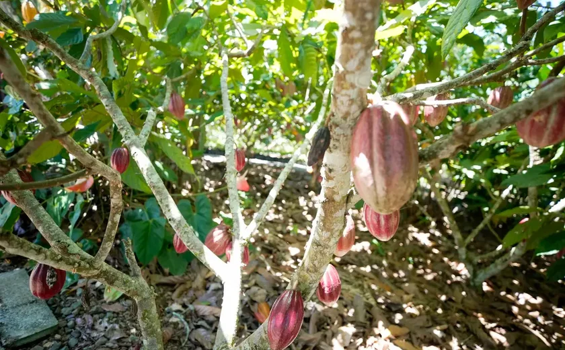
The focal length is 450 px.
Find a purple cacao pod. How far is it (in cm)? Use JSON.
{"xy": [384, 157], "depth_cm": 76.2}
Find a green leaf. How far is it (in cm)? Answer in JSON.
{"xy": [148, 238], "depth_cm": 221.6}
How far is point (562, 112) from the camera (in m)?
0.868
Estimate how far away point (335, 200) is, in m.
0.955
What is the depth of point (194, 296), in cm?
253.5
